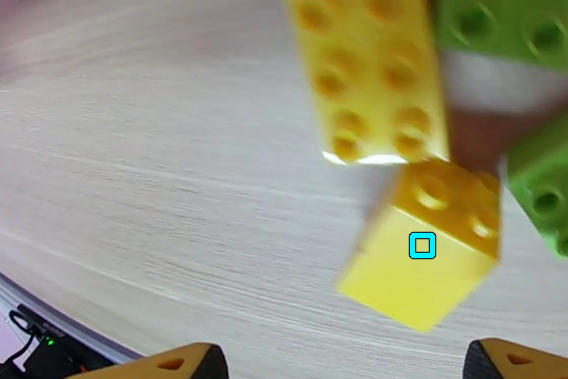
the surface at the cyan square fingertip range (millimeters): 34
